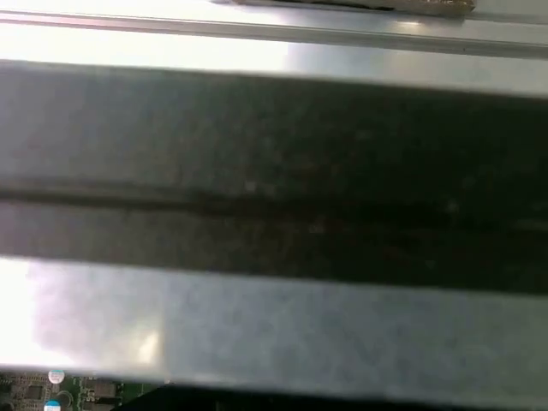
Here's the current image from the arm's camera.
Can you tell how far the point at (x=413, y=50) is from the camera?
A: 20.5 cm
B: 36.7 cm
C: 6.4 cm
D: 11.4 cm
A: 20.5 cm
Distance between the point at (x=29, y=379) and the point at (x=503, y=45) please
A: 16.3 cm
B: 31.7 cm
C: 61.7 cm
B: 31.7 cm
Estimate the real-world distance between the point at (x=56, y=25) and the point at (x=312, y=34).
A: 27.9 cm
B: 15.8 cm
B: 15.8 cm
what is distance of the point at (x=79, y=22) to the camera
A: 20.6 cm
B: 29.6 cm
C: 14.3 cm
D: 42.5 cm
A: 20.6 cm
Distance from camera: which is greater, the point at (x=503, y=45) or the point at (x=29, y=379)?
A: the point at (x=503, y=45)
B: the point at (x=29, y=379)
A: the point at (x=503, y=45)
